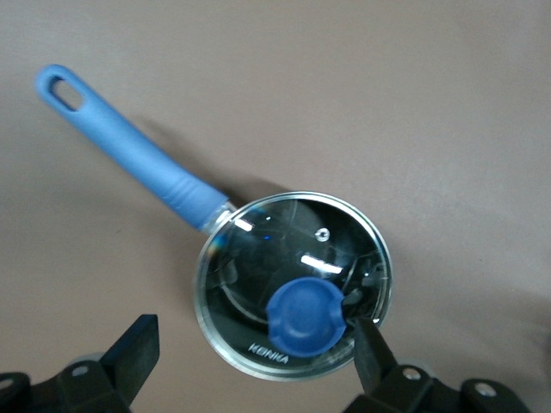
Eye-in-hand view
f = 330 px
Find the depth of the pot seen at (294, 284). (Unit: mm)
241
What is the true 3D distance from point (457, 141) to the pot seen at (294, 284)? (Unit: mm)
262
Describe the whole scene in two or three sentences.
A small pan with a long blue handle sits on a plain beige surface, covered by a glass lid with a blue knob. Bright light reflects off the glass. Two black gripper fingers reach in from the bottom edge of the view.
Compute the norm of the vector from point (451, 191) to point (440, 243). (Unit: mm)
61
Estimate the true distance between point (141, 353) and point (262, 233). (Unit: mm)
156
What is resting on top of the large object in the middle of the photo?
A clear glass lid with a blue knob is on top of the pan.
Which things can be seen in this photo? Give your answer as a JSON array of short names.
["pan with blue handle", "glass lid with blue knob", "black gripper fingers", "beige surface"]
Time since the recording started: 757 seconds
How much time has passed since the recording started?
757 seconds
